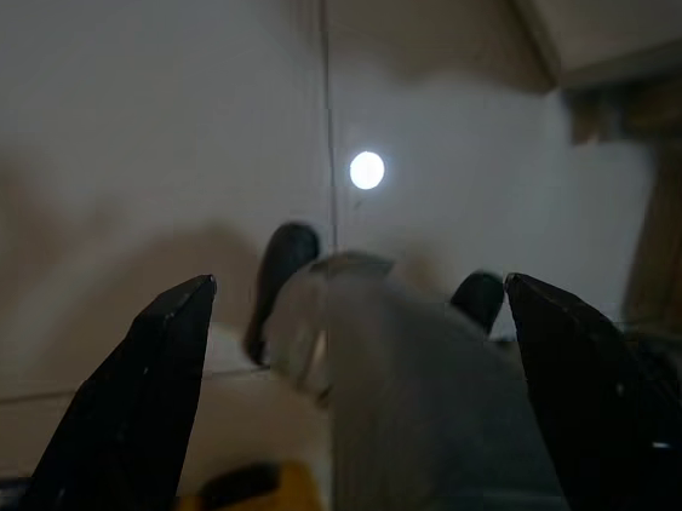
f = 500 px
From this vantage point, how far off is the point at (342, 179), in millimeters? 627mm or so.
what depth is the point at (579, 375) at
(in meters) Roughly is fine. 0.09m or so.
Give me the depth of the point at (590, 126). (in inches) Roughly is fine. Its depth is about 28in.
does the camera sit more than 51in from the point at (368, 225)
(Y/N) N.
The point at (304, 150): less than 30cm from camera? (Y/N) N.
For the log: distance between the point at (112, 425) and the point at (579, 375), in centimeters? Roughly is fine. approx 8cm
